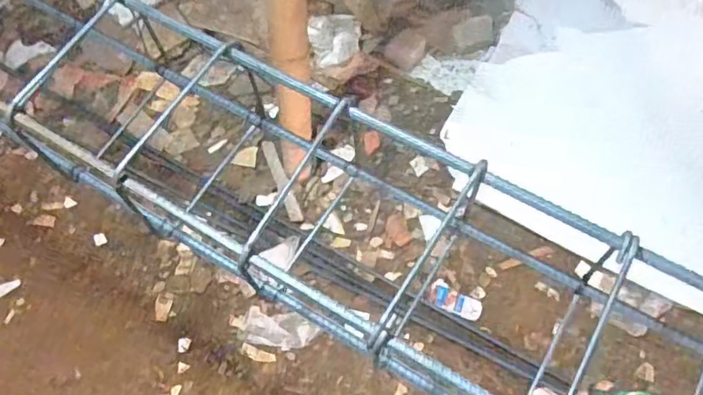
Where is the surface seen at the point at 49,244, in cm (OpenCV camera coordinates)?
(-81.3, 12.6, 153.0)

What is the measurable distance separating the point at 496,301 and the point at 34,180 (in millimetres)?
1299

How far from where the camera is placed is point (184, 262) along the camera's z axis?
150.3 centimetres

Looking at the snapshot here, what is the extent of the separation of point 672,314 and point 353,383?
82.6cm

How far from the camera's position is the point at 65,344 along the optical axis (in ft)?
4.543

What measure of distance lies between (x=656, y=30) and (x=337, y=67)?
3.330ft

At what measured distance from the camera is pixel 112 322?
142.2 cm

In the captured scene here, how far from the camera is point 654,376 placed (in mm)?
1361

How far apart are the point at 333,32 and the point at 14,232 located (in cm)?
108.9

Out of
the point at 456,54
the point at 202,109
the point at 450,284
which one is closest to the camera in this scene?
the point at 450,284

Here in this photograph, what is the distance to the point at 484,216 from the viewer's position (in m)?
1.560

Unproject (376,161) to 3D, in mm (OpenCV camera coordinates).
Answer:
(72, -104, 1647)

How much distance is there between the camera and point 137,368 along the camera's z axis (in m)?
1.357

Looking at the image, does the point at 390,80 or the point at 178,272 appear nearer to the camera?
the point at 178,272

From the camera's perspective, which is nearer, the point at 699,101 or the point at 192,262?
the point at 192,262

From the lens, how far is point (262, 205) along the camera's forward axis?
155.6cm

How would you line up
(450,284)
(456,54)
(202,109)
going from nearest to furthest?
(450,284)
(202,109)
(456,54)

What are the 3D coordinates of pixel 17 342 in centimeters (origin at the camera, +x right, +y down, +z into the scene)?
(-82.0, 35.6, 139.6)

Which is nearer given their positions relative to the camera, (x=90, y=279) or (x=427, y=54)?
(x=90, y=279)

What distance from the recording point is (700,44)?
1775 millimetres

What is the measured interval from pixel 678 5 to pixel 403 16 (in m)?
0.849

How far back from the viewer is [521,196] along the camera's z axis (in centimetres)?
56.2

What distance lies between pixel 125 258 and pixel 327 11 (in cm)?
99.8
